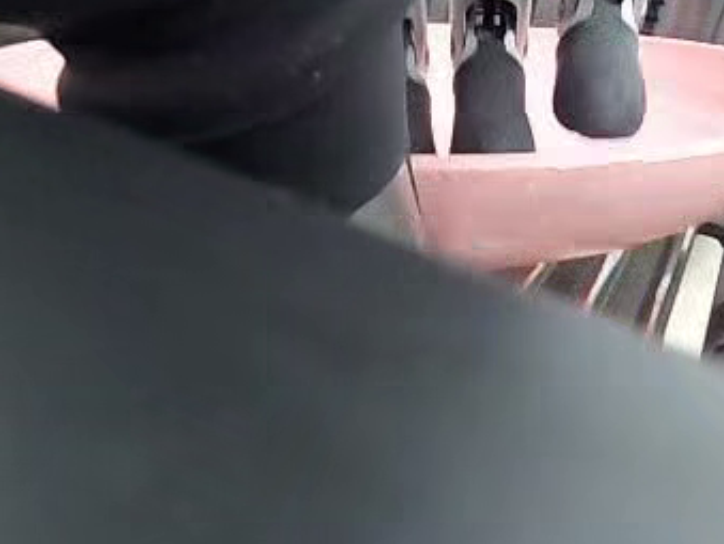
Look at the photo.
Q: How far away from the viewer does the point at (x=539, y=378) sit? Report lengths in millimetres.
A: 65 mm
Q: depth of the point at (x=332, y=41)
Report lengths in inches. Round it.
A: 3 in
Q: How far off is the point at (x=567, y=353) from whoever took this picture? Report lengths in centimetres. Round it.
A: 7 cm
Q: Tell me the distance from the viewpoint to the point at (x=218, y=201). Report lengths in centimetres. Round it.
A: 7 cm
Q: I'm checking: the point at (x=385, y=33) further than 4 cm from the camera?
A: Yes
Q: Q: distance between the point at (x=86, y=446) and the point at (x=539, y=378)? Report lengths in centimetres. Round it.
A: 4 cm
